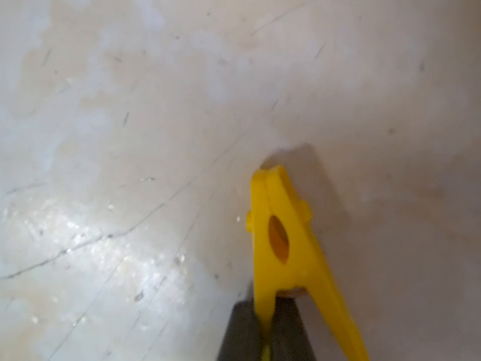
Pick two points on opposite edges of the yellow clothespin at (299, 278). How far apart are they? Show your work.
Actual span ≈ 2.0 cm
Edge pixels: (254, 296), (328, 267)
Apparent span = √((328 − 254)² + (296 − 267)²) = 79 px
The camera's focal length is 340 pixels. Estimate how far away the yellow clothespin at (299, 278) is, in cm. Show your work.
Depth = focal length × actual span ÷ apparent span = 340 × 2.0 ÷ 79 = 8.6 cm
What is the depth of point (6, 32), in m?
0.09
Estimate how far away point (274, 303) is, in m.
0.09
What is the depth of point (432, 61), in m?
0.09
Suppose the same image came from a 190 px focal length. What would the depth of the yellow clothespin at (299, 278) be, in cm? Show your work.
Depth = focal length × actual span ÷ apparent span = 190 × 2.0 ÷ 79 = 4.8 cm
